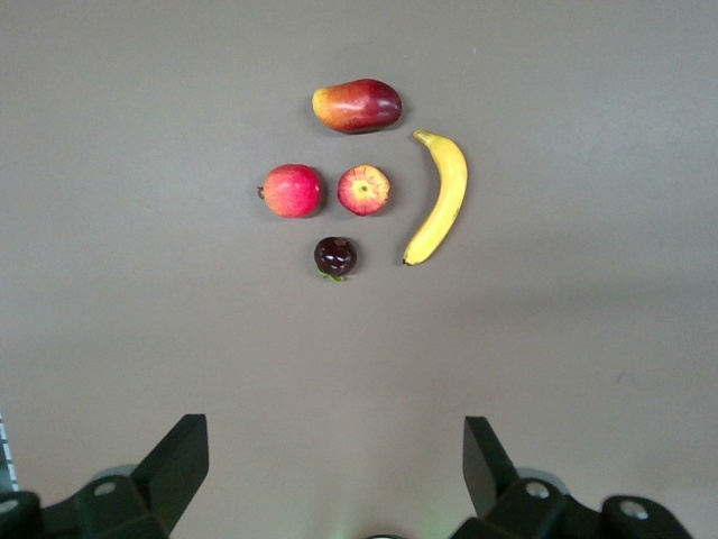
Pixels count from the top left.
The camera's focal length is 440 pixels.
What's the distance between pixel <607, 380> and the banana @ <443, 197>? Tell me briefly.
Roughly 381 millimeters.
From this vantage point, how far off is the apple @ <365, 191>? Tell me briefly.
The camera is 582 millimeters from the apple @ <365, 191>.
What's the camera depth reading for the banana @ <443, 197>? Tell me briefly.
602 millimeters.
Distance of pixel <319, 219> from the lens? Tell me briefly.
Roughly 657 millimeters from the viewpoint.
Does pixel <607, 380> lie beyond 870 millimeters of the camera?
no
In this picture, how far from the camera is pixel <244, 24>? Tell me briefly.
Estimated at 619 millimeters.
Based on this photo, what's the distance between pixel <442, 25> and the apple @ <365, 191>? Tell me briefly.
Around 259 millimeters, point to point.
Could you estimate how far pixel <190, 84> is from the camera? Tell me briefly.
Estimated at 638 millimeters.
